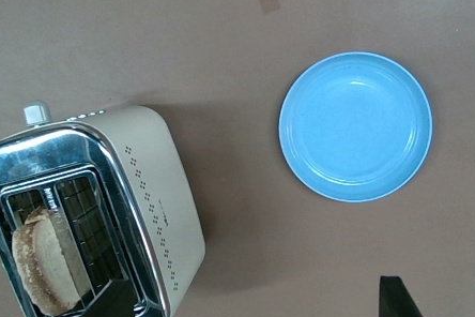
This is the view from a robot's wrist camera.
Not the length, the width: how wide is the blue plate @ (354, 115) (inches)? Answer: 7.9 in
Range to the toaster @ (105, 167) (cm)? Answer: 39.9 cm
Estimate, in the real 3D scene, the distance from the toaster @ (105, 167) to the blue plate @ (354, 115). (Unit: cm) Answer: 31.4 cm
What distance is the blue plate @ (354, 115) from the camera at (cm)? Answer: 55.6 cm
